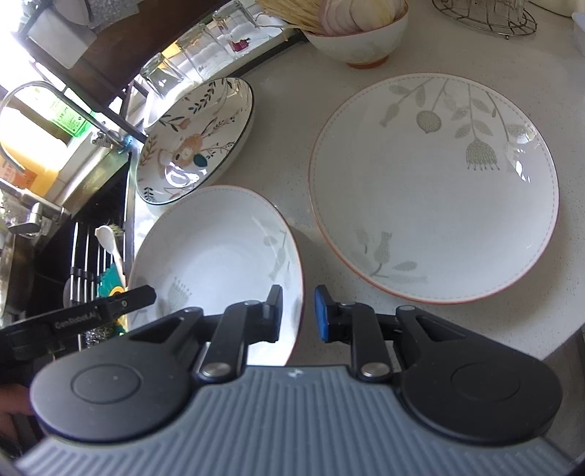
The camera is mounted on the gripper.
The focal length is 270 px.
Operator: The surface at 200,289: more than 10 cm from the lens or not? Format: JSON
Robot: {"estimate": true}
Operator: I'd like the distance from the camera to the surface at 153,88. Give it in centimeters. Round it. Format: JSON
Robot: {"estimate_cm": 35}
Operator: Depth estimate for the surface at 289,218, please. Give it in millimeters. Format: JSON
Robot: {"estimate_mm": 231}
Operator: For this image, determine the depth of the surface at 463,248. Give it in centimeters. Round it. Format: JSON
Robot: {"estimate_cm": 16}
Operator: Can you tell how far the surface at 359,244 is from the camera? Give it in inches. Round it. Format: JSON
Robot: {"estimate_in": 7}
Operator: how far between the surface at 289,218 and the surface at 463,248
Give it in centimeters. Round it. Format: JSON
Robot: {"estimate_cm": 14}
